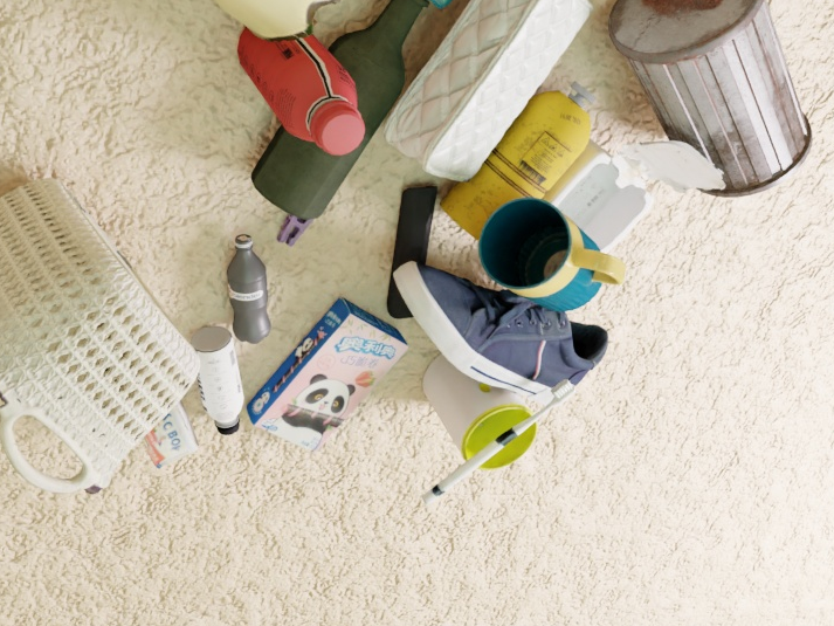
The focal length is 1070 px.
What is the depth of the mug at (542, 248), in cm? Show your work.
Edge pixels: (490, 215), (591, 299)
Physical size ~ 11.6 cm
Apparent size = sqrt((591 - 490)**2 + (299 - 215)**2) = 131 px
Distance from the camera = focal length * physical size / apparent size = 1070 * 11.6 / 131 = 94.7 cm
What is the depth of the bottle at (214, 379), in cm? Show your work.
Edge pixels: (208, 325), (231, 434)
Physical size ~ 10.7 cm
Apparent size = sqrt((231 - 208)**2 + (434 - 325)**2) = 111 px
Distance from the camera = focal length * physical size / apparent size = 1070 * 10.7 / 111 = 103.1 cm
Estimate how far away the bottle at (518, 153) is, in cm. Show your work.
Edge pixels: (589, 91), (463, 229)
Physical size ~ 17.2 cm
Apparent size = sqrt((589 - 463)**2 + (229 - 91)**2) = 187 px
Distance from the camera = focal length * physical size / apparent size = 1070 * 17.2 / 187 = 98.4 cm
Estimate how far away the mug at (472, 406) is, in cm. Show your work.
Edge pixels: (422, 384), (533, 440)
Physical size ~ 12.9 cm
Apparent size = sqrt((533 - 422)**2 + (440 - 384)**2) = 124 px
Distance from the camera = focal length * physical size / apparent size = 1070 * 12.9 / 124 = 111.3 cm
